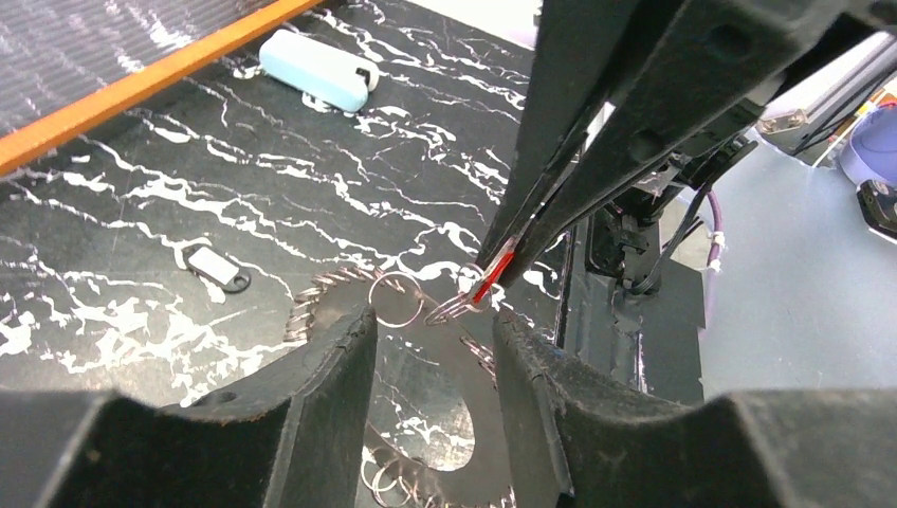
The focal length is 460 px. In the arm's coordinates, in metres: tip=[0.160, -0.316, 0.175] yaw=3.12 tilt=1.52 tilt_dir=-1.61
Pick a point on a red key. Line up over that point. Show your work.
Red key: at (493, 277)
Spot straight below the gripper: (366, 441)
Error right in the image ~ 0.018 m
Error up in the image ~ 0.010 m
Image right, in the arm's axes = (cos(yaw), sin(yaw)) = (cos(3.12), sin(3.12)) = (-1.000, 0.022)
Image up, in the arm's axes = (-sin(yaw), cos(yaw)) = (-0.022, -1.000)
Move = error right * image right + error up * image up = 0.018 * (-1.000, 0.022) + 0.010 * (-0.022, -1.000) = (-0.018, -0.010) m
Target = tip + move = (0.160, -0.316) + (-0.018, -0.010) = (0.142, -0.326) m
Length of the move = sqrt((-0.018)**2 + (-0.010)**2) = 0.021 m
Lined up to begin with (within 0.02 m)? 0.021 >= 0.02, so no
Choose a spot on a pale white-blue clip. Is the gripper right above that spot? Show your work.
Pale white-blue clip: at (317, 70)
Spot straight below the gripper: (366, 441)
Error right in the image ~ -0.080 m
Error up in the image ~ 0.309 m
Image right, in the arm's axes = (cos(yaw), sin(yaw)) = (cos(3.12), sin(3.12)) = (-1.000, 0.022)
Image up, in the arm's axes = (-sin(yaw), cos(yaw)) = (-0.022, -1.000)
Move = error right * image right + error up * image up = -0.080 * (-1.000, 0.022) + 0.309 * (-0.022, -1.000) = (0.073, -0.311) m
Target = tip + move = (0.160, -0.316) + (0.073, -0.311) = (0.233, -0.627) m
Length of the move = sqrt(0.073**2 + (-0.311)**2) = 0.319 m
Lined up (within 0.02 m)? 0.319 >= 0.02, so no
